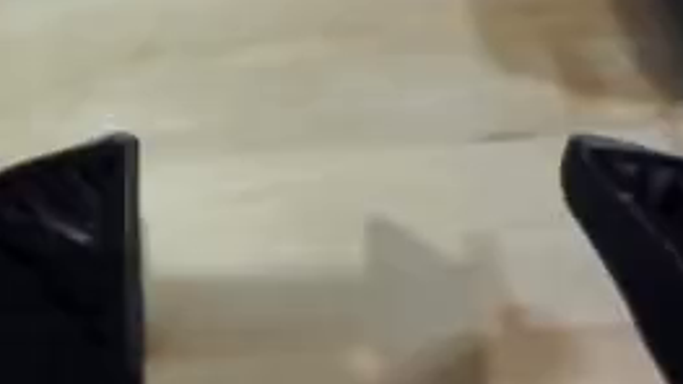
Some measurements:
1. Camera-to-spot at pixel <183, 3> range in mm?
Maybe 456 millimetres.
2. What's the depth to the spot at pixel <364, 273> in mm?
Approximately 450 millimetres.
3. What's the depth of the spot at pixel <655, 6> in this frame in mm?
Its depth is about 511 millimetres.
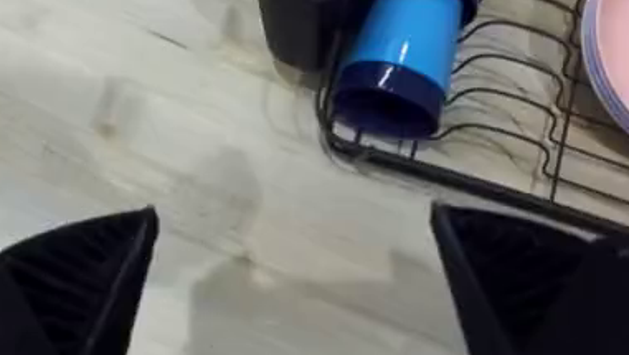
4. Camera-to-spot at pixel <471, 78> range in mm?
Maybe 487 millimetres.
5. What's the depth to the spot at pixel <326, 0> in mm?
Approximately 335 millimetres.
6. What's the depth of the spot at pixel <53, 42> in this frame in mm?
Its depth is about 450 millimetres.
